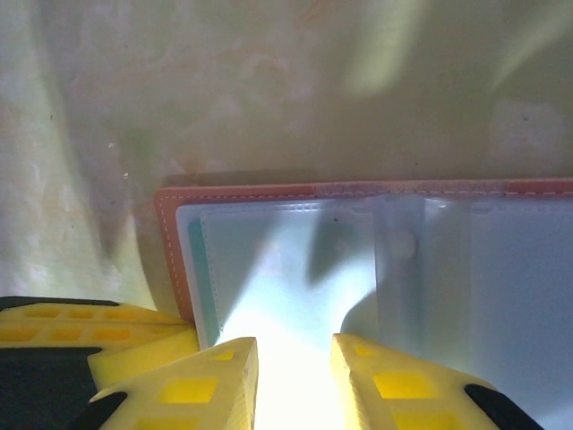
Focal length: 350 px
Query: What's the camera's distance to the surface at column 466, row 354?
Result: 88 millimeters
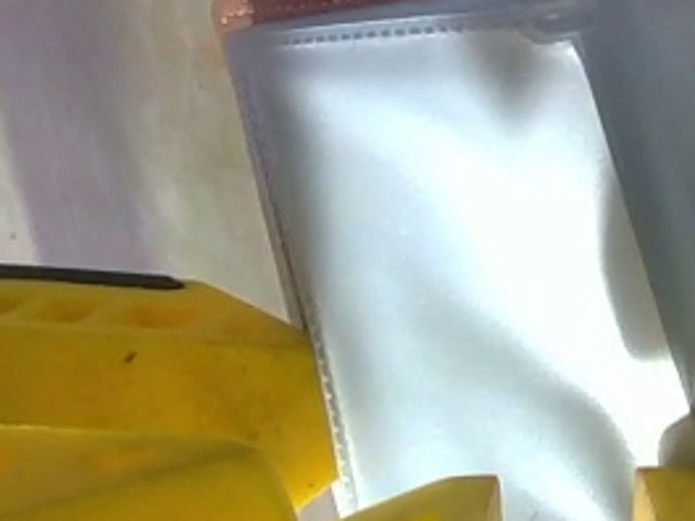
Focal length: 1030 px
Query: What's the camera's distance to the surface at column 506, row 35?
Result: 90 millimeters
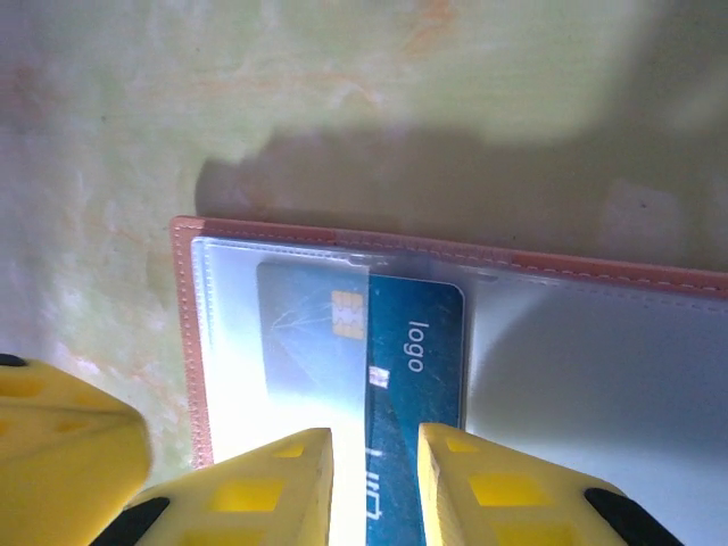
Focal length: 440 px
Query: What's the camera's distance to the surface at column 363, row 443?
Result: 108 millimeters
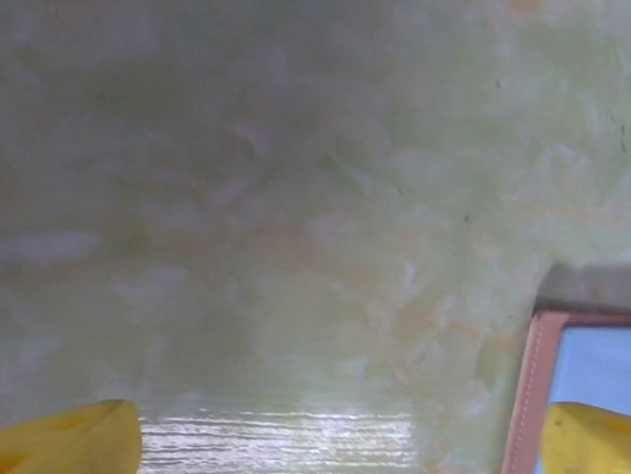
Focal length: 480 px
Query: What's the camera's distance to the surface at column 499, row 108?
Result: 167 millimeters
